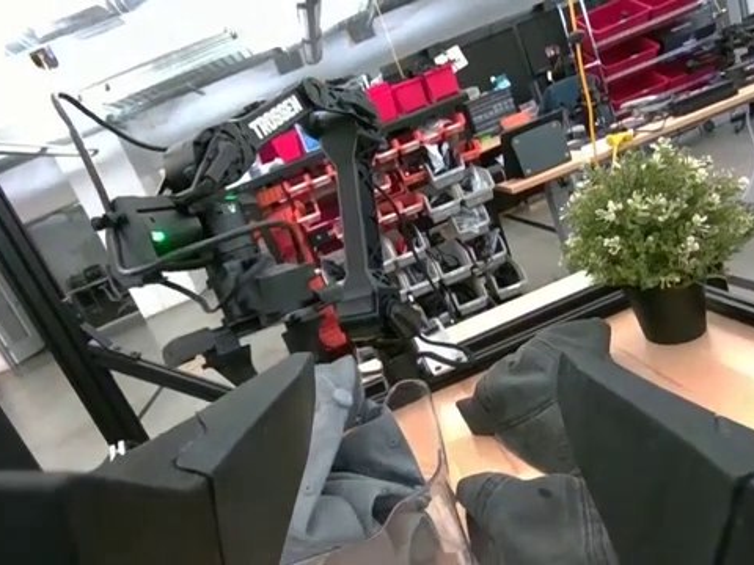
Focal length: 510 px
<question>is the cloth located at (533, 523) down or up from the dark hat located at (509, 410) in the frame</question>
<answer>down</answer>
<question>Is the cloth located at (533, 523) to the left or right of the gripper in the image?</question>
<answer>right</answer>
<question>To line up with the dark hat located at (509, 410), should the gripper head left or head right?</question>
<answer>right</answer>
<question>Tell me whether the cloth located at (533, 523) has to head closer to the camera or farther from the camera to reach the dark hat located at (509, 410).</question>
<answer>farther</answer>
